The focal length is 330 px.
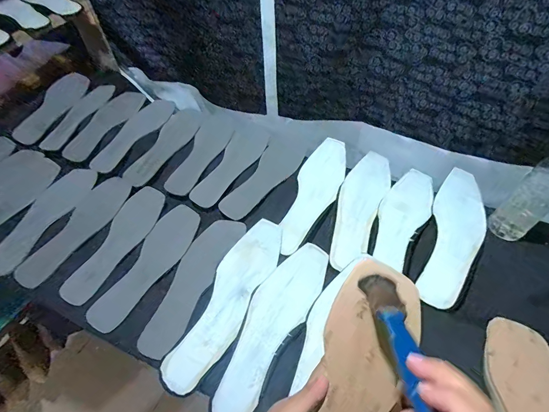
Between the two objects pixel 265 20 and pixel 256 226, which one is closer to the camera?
pixel 256 226

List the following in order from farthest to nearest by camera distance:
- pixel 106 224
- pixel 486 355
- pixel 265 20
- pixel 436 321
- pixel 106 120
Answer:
pixel 106 120
pixel 265 20
pixel 106 224
pixel 436 321
pixel 486 355

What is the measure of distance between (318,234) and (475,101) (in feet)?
1.372

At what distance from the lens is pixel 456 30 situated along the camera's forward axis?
59.5cm

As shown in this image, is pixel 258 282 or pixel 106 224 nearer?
pixel 258 282

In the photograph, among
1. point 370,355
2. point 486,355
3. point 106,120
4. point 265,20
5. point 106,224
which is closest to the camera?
point 370,355

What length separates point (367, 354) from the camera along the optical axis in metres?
0.297

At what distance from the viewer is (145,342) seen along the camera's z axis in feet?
1.537

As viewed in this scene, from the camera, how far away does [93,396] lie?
1.227m

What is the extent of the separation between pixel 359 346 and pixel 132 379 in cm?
123.8

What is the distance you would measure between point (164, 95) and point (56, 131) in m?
0.331

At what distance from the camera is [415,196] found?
608mm

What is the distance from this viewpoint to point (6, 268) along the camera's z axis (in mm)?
564

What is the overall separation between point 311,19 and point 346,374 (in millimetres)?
637

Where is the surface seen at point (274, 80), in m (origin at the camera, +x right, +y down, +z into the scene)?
(-0.001, -0.303, 0.793)

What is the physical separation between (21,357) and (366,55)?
134.8 cm

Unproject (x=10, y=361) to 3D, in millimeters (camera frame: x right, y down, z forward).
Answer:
(-848, 500, 1038)

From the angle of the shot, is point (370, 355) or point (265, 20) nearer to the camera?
point (370, 355)

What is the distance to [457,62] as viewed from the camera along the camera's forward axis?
0.627 m

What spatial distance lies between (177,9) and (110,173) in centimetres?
44.4

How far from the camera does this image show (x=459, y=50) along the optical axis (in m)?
0.613

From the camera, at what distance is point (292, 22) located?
26.37 inches

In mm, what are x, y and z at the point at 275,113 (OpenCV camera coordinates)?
(1, -241, 861)
